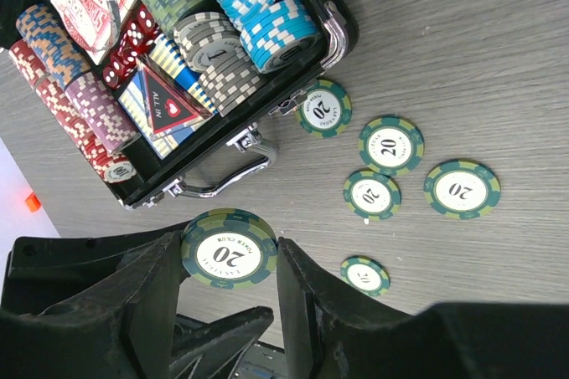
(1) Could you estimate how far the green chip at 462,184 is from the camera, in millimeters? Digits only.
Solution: 214
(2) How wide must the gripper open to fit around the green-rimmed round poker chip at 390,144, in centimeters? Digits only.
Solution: 4.0
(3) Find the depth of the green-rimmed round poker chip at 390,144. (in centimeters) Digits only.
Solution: 22.6
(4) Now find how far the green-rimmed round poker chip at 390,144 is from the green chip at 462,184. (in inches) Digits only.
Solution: 1.9
